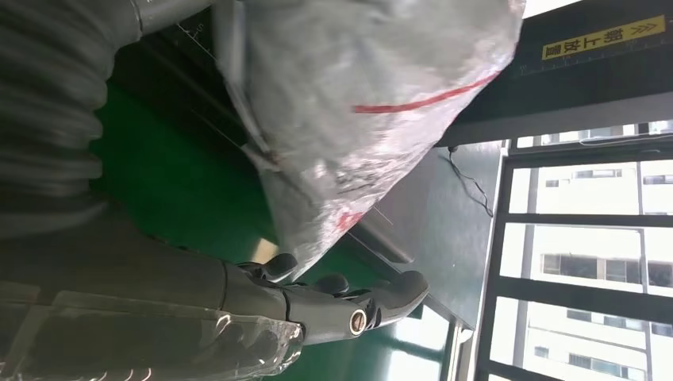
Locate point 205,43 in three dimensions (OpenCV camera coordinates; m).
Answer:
(-0.071, -0.084, 0.187)

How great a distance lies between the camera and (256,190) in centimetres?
29.3

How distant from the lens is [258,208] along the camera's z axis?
0.966 ft

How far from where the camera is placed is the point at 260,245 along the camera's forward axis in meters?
0.298

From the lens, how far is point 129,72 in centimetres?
19.7

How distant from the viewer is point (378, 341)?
44.4cm

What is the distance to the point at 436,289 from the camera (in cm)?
50.0

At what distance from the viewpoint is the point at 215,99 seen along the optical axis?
202mm

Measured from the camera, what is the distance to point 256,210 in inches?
11.56

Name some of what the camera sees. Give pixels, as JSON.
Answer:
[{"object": "package", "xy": [348, 87]}]
